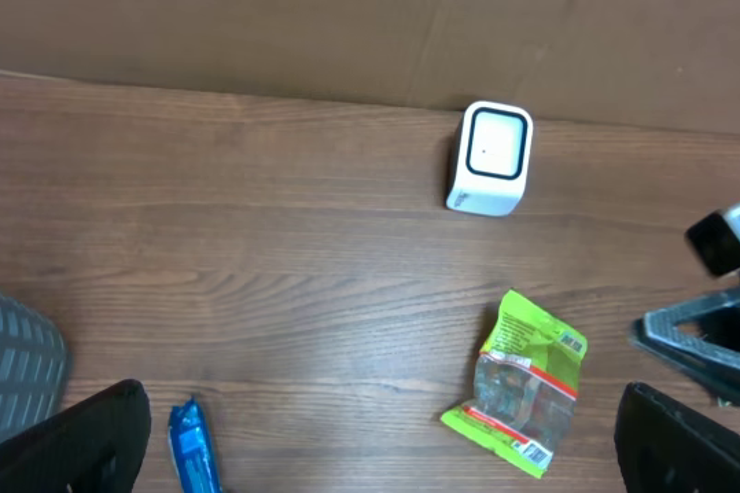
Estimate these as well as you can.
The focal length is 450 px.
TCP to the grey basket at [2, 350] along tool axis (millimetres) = 192
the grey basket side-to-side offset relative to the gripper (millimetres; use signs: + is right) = -284
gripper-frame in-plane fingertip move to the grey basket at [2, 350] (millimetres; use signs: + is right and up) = -284, -143
